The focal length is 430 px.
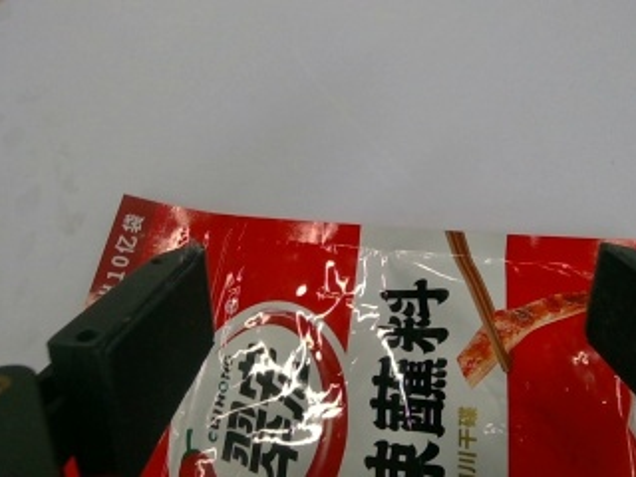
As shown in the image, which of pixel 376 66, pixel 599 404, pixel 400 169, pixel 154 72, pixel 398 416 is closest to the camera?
pixel 599 404

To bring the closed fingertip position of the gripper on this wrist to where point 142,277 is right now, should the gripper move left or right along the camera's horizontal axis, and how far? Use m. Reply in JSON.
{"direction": "left", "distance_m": 0.051}

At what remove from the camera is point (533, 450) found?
0.419 ft

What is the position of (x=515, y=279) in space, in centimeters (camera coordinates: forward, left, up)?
(15.2, -7.2, -1.5)

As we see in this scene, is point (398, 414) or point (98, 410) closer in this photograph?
point (98, 410)

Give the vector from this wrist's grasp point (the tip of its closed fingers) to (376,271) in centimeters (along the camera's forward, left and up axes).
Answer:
(6.0, -0.5, -0.6)

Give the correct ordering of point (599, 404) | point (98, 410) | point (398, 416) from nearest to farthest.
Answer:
point (98, 410) < point (599, 404) < point (398, 416)

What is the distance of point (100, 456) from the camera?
2.60 inches

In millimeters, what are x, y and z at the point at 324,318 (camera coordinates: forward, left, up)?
(168, -3, -31)

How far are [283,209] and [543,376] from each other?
0.124 m

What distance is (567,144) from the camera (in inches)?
7.33

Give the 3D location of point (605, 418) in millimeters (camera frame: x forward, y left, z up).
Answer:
(122, -86, -54)

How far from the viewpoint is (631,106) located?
0.188 meters

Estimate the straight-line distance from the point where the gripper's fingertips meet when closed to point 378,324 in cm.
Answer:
5.8

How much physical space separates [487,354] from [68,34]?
29.2 centimetres

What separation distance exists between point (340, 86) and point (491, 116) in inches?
3.02

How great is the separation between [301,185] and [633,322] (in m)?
0.147

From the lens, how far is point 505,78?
0.206 meters

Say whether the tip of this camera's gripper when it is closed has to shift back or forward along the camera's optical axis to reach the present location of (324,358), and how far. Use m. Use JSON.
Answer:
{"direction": "forward", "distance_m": 0.050}

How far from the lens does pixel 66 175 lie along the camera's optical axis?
227 mm

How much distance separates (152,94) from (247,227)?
107 millimetres

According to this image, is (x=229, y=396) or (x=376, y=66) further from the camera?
(x=376, y=66)

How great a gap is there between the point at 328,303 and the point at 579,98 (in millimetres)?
153

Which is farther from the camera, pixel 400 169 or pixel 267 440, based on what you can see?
pixel 400 169

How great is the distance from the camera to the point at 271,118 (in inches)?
8.66

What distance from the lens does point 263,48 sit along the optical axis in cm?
24.0

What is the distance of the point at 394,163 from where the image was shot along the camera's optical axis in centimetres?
19.8
